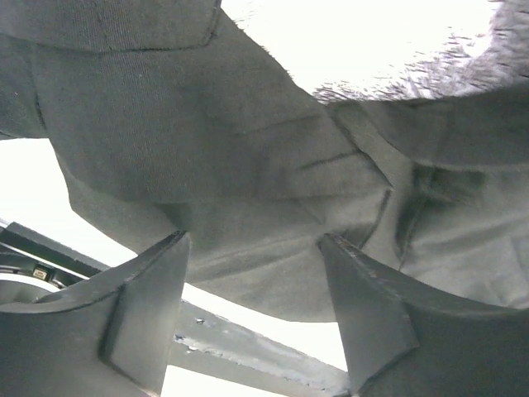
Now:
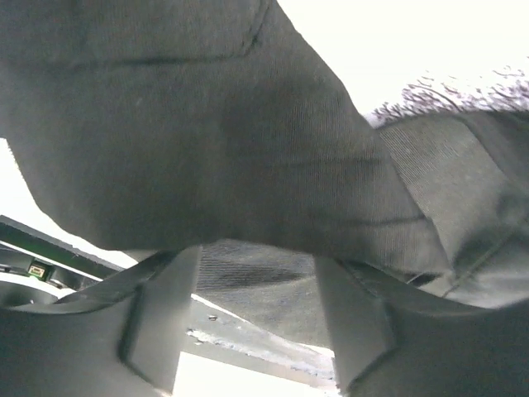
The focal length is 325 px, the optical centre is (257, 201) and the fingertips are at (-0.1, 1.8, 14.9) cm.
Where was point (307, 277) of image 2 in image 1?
[284, 258]
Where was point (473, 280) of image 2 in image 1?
[411, 249]
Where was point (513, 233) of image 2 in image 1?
[427, 199]
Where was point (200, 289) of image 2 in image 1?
[190, 280]
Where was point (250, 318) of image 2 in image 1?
[236, 298]
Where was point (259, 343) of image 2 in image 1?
[247, 349]
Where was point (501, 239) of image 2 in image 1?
[420, 206]
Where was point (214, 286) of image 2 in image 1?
[202, 276]
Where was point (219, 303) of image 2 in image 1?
[208, 289]
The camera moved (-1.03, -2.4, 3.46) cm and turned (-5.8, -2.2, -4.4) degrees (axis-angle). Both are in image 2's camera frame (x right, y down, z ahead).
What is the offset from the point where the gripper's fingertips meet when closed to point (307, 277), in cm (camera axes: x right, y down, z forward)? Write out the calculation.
Same point in image 1: (284, 258)
Lens distortion: small
With the camera's turn undone = (284, 258) rotated by (5.8, 2.2, 4.4) degrees = (293, 227)
Shift in y = 227 - 277 = -50 px
Pixels from centre = 227 - 201 = 26 px
Depth = (focal length · move down - pixels from centre · move ahead) / shift = (325 · (-2.4) - 26 · 3.46) / (-50) = (-780 - 89.96) / (-50) = -869.96 / (-50) = 17.4 cm
Right of the camera = (x - centre x) · depth / focal length = (307 - 257) · 17.4 / 325 = 2.7 cm
Down from the camera = (y - centre y) · depth / focal length = (277 - 201) · 17.4 / 325 = 4.1 cm
Offset = (right, down, depth) - fingertips = (2.7, 4.1, 17.4) - (-0.1, 1.8, 14.9) = (2.8, 2.3, 2.5) cm
Is that point where the fingertips would close? no
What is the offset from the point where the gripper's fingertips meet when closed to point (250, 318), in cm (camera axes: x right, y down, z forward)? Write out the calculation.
Same point in image 1: (236, 298)
Lens distortion: small
With the camera's turn undone = (236, 298) rotated by (5.8, 2.2, 4.4) degrees = (243, 262)
Shift in y = 262 - 318 = -56 px
Pixels from centre = 262 - 201 = 61 px
Depth = (focal length · move down - pixels from centre · move ahead) / shift = (325 · (-2.4) - 61 · 3.46) / (-56) = (-780 - 211.06) / (-56) = -991.06 / (-56) = 17.7 cm
Right of the camera = (x - centre x) · depth / focal length = (250 - 257) · 17.7 / 325 = -0.4 cm
Down from the camera = (y - centre y) · depth / focal length = (318 - 201) · 17.7 / 325 = 6.4 cm
Offset = (right, down, depth) - fingertips = (-0.4, 6.4, 17.7) - (-0.1, 1.8, 14.9) = (-0.3, 4.6, 2.8) cm
Is that point where the fingertips would close? no
